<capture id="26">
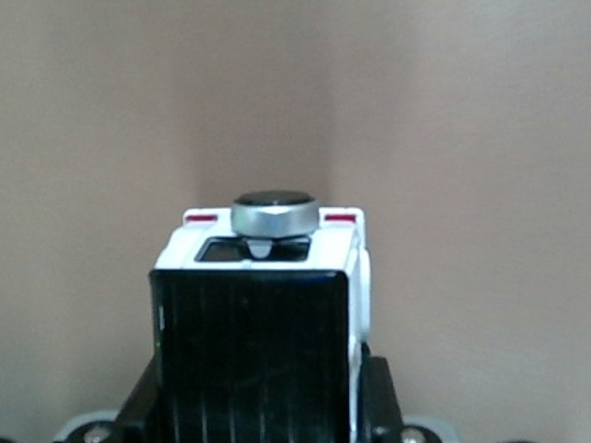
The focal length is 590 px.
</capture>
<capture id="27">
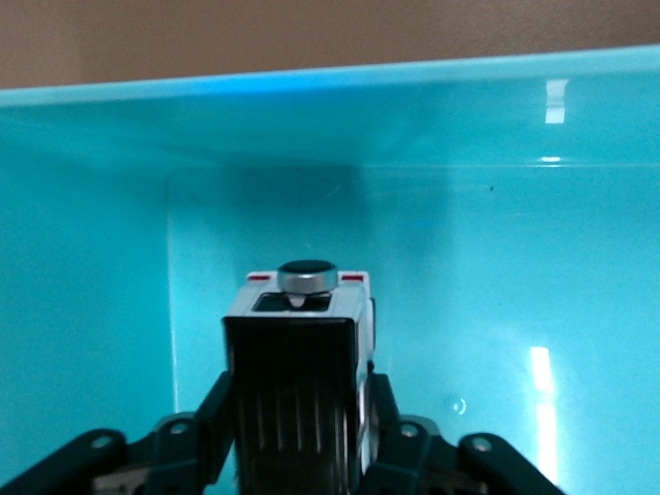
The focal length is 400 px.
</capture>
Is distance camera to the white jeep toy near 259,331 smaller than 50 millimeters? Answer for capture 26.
No
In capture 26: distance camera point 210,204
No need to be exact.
194 millimeters.
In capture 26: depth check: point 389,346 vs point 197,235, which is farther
I'd go with point 389,346.
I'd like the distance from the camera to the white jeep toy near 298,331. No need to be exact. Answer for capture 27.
It's about 121 millimeters away.
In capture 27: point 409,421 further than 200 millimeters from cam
No
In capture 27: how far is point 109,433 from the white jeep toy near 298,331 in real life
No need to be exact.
roughly 60 millimeters
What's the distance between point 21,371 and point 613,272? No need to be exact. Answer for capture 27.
Approximately 248 millimeters.
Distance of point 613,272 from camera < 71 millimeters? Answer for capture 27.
No
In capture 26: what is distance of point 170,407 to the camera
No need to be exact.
126 millimeters, roughly.
